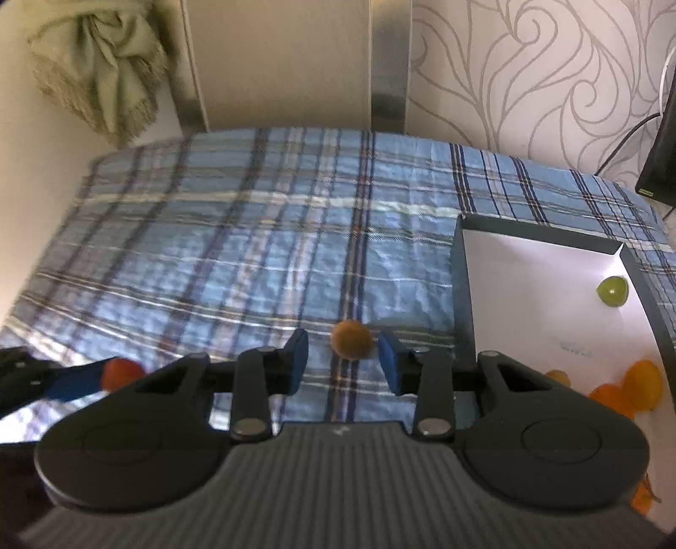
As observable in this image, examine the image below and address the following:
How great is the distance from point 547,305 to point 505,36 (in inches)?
15.95

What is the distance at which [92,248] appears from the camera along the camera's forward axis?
0.27m

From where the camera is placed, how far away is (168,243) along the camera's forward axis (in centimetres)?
26.8

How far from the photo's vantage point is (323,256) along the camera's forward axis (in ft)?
0.82

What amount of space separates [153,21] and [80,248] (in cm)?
36.2

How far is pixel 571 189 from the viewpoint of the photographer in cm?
31.8

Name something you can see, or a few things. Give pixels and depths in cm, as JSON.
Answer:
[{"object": "green grape", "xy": [612, 291], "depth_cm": 19.0}, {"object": "box", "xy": [464, 295], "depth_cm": 17.7}, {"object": "small orange fruit", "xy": [351, 339], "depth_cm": 18.0}]

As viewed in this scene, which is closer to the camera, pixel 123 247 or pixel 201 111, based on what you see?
pixel 123 247

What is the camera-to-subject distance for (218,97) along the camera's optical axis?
439 mm

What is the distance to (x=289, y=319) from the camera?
21.0 cm

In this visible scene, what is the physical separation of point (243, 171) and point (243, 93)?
19.4 centimetres

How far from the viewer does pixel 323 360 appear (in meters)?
0.19

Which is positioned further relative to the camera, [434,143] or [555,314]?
[434,143]

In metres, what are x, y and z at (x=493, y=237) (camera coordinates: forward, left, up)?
(0.226, -0.117, 0.017)

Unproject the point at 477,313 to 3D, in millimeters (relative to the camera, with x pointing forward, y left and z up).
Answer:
(202, -93, -37)

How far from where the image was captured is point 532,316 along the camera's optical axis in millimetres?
197

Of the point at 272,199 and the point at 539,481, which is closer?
the point at 539,481

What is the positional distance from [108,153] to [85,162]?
0.06 meters
